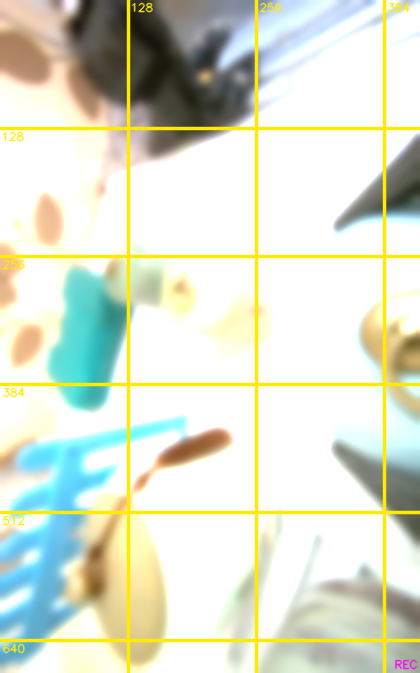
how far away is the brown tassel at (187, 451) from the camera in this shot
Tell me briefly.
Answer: Looks like 193 mm.
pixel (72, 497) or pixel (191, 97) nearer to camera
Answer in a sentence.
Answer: I'd say pixel (72, 497).
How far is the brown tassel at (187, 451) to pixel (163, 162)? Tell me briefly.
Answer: Around 432 mm, point to point.
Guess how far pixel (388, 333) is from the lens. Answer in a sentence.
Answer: It's 64 mm away.
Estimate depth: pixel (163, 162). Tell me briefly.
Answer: 386 mm or so.
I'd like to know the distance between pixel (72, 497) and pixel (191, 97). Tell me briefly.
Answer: Best guess: 462 mm.
